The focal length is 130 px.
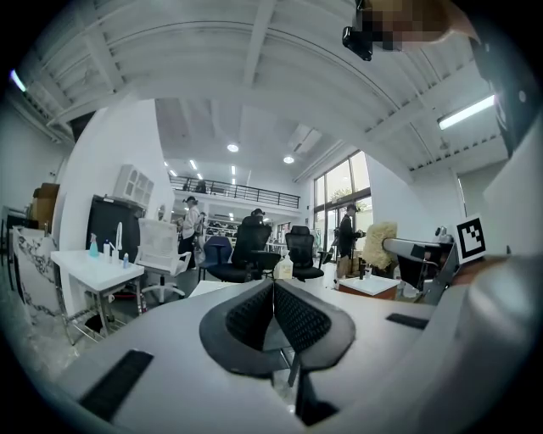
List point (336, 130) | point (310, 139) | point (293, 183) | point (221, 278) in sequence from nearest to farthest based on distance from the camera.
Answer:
point (221, 278)
point (336, 130)
point (310, 139)
point (293, 183)

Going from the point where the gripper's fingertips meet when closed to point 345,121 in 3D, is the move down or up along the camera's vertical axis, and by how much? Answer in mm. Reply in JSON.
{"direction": "up", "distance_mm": 1385}

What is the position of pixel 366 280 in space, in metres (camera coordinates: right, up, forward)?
(1.050, -0.714, 1.141)

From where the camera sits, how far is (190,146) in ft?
16.559

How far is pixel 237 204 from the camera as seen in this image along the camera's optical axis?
6.033 metres

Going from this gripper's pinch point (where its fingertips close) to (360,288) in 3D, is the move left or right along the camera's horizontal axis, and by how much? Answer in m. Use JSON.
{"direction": "right", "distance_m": 0.782}

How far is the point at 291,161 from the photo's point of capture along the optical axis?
600.1 centimetres

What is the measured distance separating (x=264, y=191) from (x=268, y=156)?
1805 millimetres

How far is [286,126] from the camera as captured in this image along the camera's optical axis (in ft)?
14.639

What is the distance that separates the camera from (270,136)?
5.020 meters

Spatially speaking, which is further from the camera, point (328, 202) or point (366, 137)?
point (328, 202)

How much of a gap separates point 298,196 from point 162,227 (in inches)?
267.46

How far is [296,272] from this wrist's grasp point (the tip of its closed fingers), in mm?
1714

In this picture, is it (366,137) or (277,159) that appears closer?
(366,137)

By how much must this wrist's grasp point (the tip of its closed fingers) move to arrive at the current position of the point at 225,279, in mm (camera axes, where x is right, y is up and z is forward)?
(-453, -554, 1002)

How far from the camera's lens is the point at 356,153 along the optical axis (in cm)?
407.8

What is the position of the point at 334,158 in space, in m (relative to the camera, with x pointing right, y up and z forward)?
(2.648, 2.450, 4.840)

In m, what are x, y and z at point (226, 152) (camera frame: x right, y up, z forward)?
(-2.204, 3.076, 5.608)

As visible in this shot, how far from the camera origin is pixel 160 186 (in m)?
2.964

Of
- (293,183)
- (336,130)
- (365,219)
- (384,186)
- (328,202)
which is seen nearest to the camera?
(336,130)

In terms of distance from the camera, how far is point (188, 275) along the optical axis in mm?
2086

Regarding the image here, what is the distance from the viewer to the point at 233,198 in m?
5.984

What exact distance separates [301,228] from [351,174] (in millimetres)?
3715

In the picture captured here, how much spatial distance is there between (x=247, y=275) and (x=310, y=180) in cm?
661.5

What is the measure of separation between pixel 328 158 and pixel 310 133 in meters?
1.378

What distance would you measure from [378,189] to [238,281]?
4079 millimetres

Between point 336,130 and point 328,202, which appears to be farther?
point 328,202
